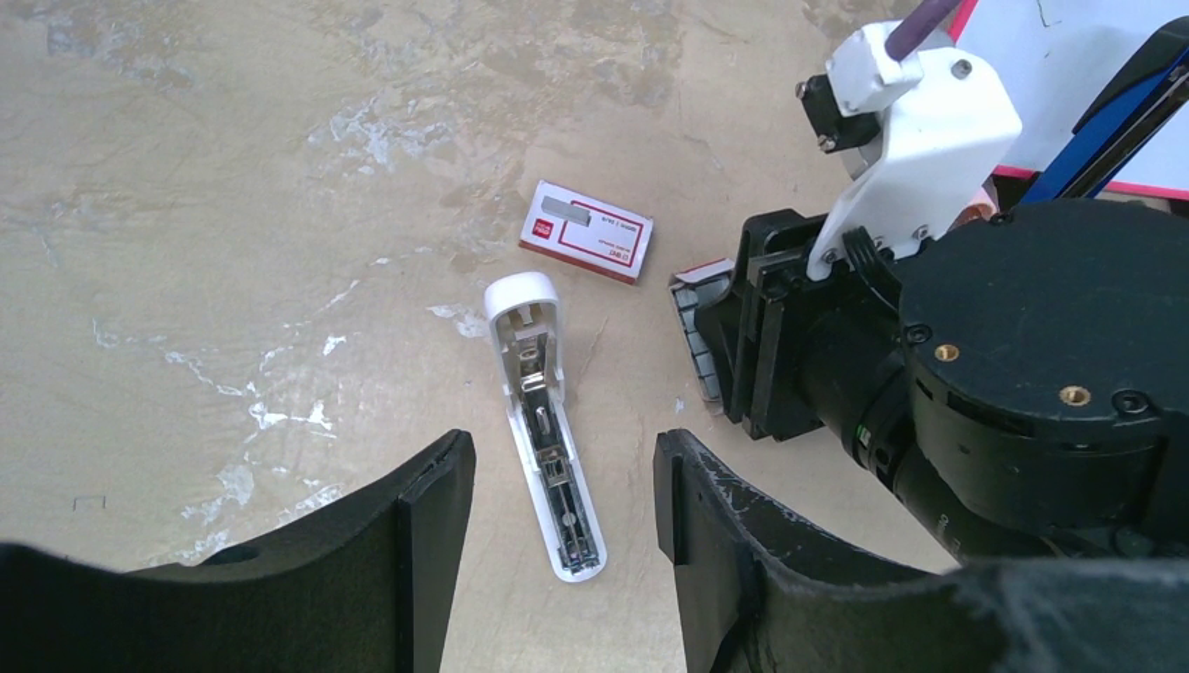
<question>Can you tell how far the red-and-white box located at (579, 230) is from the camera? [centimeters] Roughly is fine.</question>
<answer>33</answer>
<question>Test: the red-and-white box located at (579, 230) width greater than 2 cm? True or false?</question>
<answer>true</answer>
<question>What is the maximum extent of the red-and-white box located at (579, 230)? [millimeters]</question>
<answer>67</answer>
